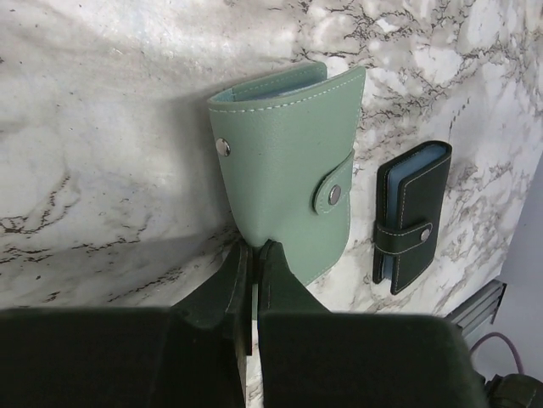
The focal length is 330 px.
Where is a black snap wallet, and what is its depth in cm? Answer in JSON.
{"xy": [411, 182], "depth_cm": 21.9}
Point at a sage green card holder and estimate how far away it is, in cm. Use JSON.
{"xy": [285, 127], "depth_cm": 11.6}
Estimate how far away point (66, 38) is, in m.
0.10
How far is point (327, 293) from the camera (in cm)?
23.5
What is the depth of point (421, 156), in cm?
24.0
